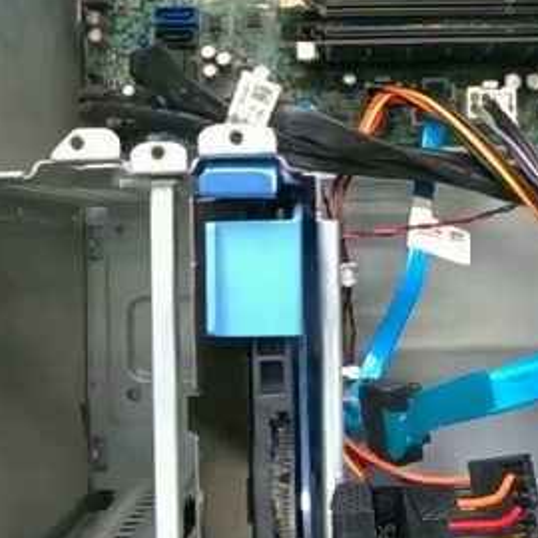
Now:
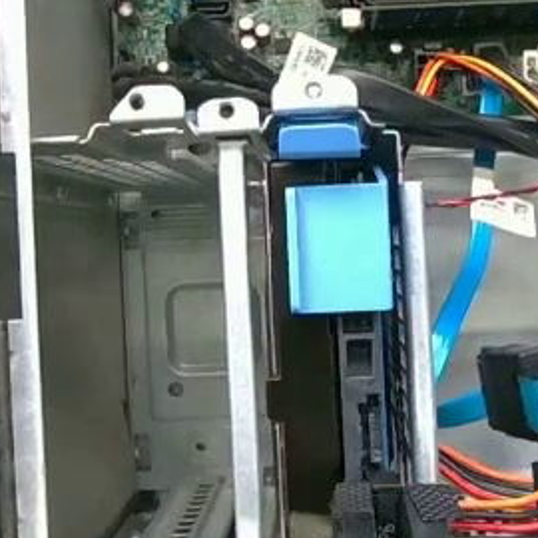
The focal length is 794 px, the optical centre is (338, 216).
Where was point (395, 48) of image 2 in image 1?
[348, 80]
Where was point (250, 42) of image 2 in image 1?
[211, 70]
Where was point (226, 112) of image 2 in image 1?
[157, 154]
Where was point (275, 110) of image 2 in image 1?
[201, 154]
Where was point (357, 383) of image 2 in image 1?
[269, 401]
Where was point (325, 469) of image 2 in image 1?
[236, 478]
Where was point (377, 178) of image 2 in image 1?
[293, 216]
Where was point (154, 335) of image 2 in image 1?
[115, 343]
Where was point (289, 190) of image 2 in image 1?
[210, 225]
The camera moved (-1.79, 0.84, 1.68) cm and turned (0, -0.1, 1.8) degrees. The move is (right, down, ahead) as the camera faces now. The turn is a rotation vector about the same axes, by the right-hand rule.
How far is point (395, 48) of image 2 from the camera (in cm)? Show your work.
In image 1: (348, 80)
Lens distortion: small
Without the rotation = (348, 80) rotated by (0, 0.1, -1.8) degrees = (345, 80)
Shift in x = 345 - 395 = -50 px
Pixels from centre = 345 - 338 = 7 px
Depth = (focal length * move right - pixels from centre * move ahead) / shift = (794 * (-1.79) - 7 * 1.68) / (-50) = (-1421.26 - 11.76) / (-50) = -1433.02 / (-50) = 28.7 cm
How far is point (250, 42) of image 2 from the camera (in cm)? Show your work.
In image 1: (211, 70)
Lens distortion: small
Without the rotation = (211, 70) rotated by (0, 0.1, -1.8) degrees = (208, 74)
Shift in x = 208 - 250 = -42 px
Pixels from centre = 208 - 338 = -130 px
Depth = (focal length * move right - pixels from centre * move ahead) / shift = (794 * (-1.79) - (-130) * 1.68) / (-42) = (-1421.26 - (-218.4)) / (-42) = -1202.86 / (-42) = 28.6 cm
